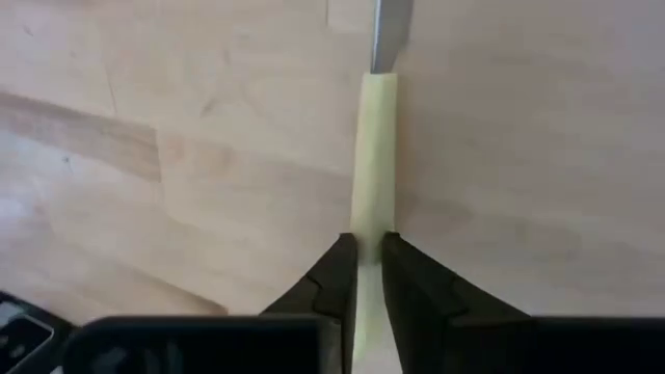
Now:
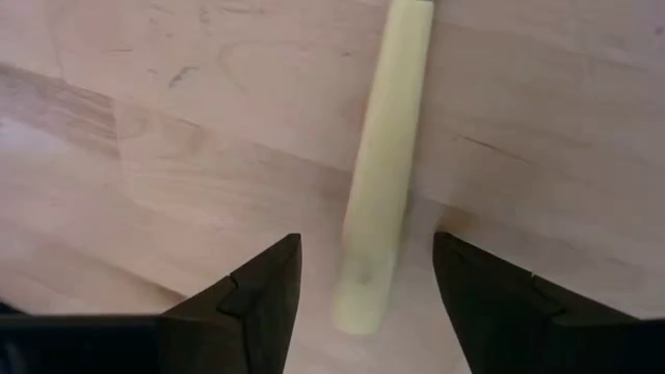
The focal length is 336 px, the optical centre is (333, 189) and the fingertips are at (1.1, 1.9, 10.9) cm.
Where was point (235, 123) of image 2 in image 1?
[257, 142]
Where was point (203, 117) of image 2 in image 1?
[230, 140]
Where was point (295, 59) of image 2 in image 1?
[302, 86]
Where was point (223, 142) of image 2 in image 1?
[248, 160]
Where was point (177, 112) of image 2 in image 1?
[209, 137]
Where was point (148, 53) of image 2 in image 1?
[183, 88]
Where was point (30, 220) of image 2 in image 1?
[91, 243]
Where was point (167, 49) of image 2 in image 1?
[198, 84]
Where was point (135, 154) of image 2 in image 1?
[175, 176]
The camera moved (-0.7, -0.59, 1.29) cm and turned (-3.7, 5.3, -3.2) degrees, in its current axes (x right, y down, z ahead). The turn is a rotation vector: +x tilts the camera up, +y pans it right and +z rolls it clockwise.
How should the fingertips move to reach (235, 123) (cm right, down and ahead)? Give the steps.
Same point in image 1: (257, 142)
Lens distortion: small, but the point shifts too little to triangulate reliably
Depth ≈ 10.8 cm
Right of the camera = (x − centre x) × depth / focal length = (235 − 333) × 10.8 / 336 = -3.2 cm
Down from the camera = (y − centre y) × depth / focal length = (123 − 189) × 10.8 / 336 = -2.1 cm
Offset = (right, down, depth) − fingertips = (-3.2, -2.1, 10.8) − (1.1, 1.9, 10.9) = (-4.3, -4.0, -0.1) cm
Is that point where the fingertips would close? no
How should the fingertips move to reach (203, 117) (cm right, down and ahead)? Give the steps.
Same point in image 1: (230, 140)
Lens distortion: small
Corrected for the turn = (230, 140) rotated by (3.7, -5.3, 3.2) degrees = (197, 109)
Shift in y = 109 − 117 = -8 px, too small to triangulate
Depth ≈ 11.1 cm
Right of the camera = (x − centre x) × depth / focal length = (203 − 333) × 11.1 / 336 = -4.3 cm
Down from the camera = (y − centre y) × depth / focal length = (117 − 189) × 11.1 / 336 = -2.4 cm
Offset = (right, down, depth) − fingertips = (-4.3, -2.4, 11.1) − (1.1, 1.9, 10.9) = (-5.4, -4.3, 0.2) cm
Is that point where the fingertips would close? no
